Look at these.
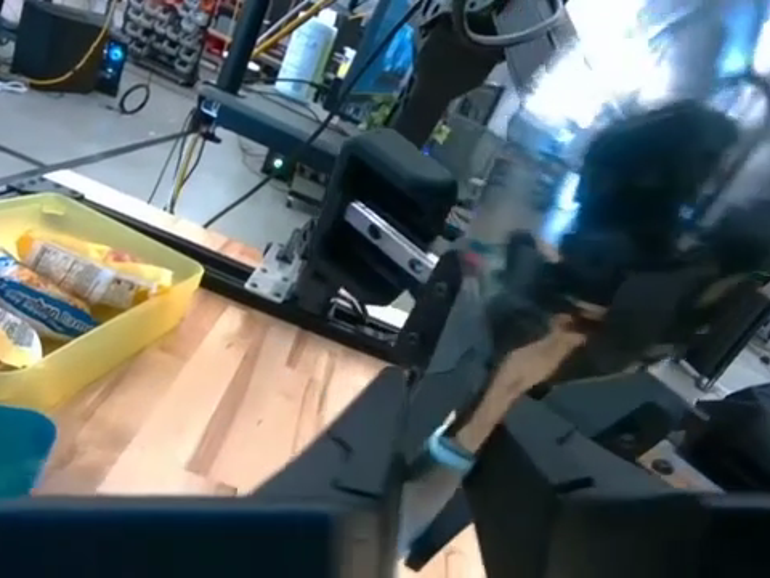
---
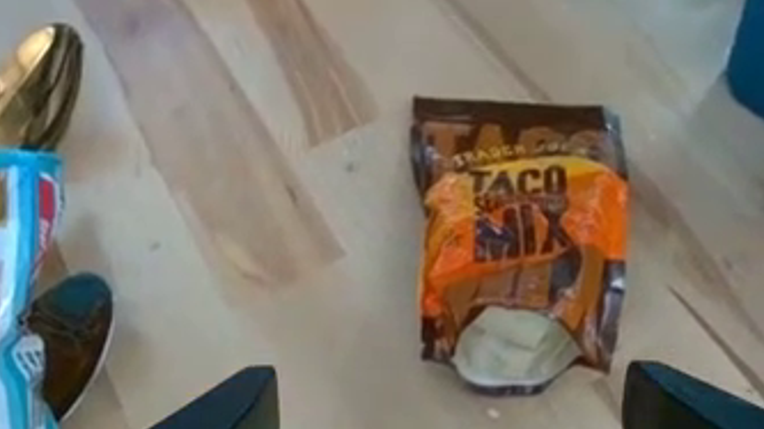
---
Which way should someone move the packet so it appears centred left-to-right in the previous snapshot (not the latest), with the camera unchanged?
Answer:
right
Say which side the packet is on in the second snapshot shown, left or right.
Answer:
right
